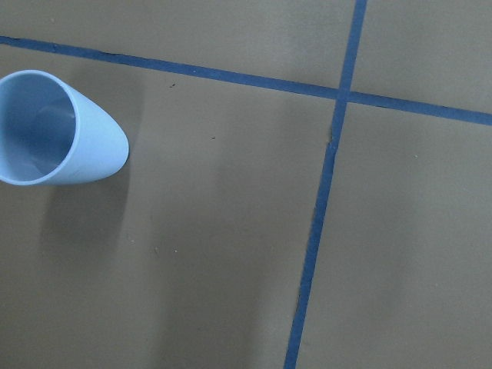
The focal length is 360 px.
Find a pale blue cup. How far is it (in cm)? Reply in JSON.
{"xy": [60, 140], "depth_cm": 32.1}
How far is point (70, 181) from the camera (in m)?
0.266
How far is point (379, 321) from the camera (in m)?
0.308
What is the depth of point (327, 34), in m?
0.325
